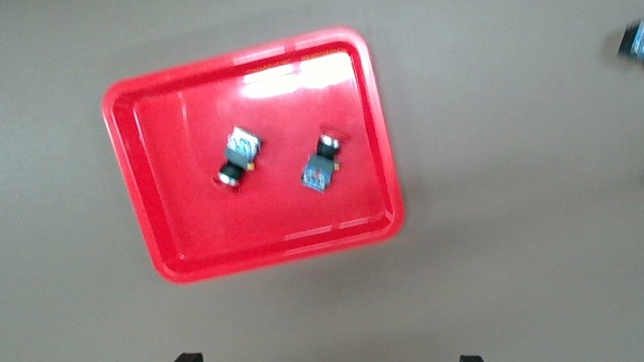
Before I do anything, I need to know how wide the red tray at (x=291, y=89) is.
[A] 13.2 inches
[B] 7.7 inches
A
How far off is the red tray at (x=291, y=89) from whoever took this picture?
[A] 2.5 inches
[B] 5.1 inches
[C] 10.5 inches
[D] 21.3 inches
D
